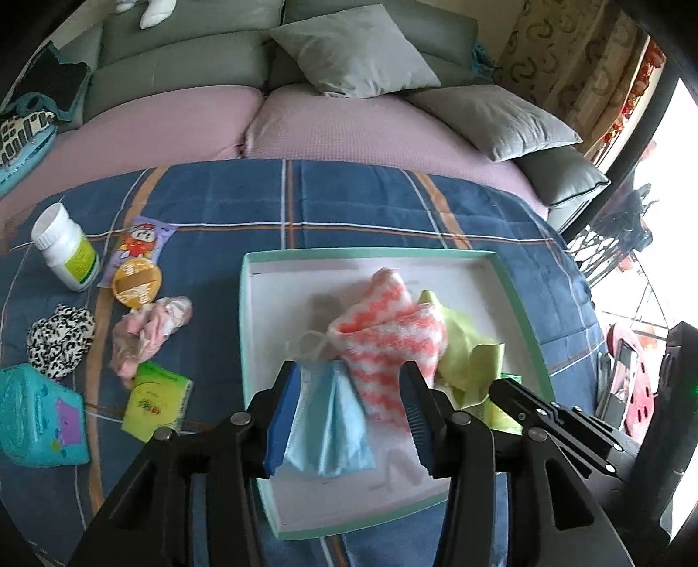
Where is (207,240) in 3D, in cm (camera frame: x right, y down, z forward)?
(-15.1, -6.4, 25.6)

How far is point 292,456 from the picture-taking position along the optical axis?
15.7cm

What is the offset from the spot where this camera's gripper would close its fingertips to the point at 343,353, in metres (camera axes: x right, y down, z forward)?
(-0.003, 0.003, 0.056)

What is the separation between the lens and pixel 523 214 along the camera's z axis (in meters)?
0.400

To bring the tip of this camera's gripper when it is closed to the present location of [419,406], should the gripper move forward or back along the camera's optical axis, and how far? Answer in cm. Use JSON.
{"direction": "back", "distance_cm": 4.3}

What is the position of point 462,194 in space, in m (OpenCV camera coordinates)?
(0.197, -0.181, 0.405)

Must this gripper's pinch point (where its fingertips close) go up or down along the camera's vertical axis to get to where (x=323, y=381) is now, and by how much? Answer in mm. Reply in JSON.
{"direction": "down", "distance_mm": 26}

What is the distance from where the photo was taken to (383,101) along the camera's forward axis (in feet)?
1.909

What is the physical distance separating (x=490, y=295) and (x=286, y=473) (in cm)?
28.9

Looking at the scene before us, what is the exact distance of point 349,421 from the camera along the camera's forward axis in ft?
0.577

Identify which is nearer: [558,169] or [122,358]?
[122,358]

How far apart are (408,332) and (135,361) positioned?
0.673 ft

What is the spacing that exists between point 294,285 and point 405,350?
12.3cm

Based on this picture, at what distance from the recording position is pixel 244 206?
0.291 metres

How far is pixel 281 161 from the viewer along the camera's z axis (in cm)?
35.4

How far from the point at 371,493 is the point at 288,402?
14.1 centimetres

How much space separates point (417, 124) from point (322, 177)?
377 millimetres

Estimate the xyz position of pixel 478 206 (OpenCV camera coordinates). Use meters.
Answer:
(0.221, -0.159, 0.395)

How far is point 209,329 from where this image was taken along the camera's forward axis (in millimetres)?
211

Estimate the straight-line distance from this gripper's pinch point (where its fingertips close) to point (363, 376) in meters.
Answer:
0.063

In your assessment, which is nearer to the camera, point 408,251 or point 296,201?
point 408,251

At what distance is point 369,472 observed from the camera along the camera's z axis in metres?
0.179

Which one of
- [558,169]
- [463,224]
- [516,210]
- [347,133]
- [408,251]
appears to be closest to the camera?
[408,251]

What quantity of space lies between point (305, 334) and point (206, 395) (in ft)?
0.320

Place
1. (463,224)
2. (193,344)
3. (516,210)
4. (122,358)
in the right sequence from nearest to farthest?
(122,358) < (193,344) < (463,224) < (516,210)

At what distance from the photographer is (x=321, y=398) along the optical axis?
0.184 m
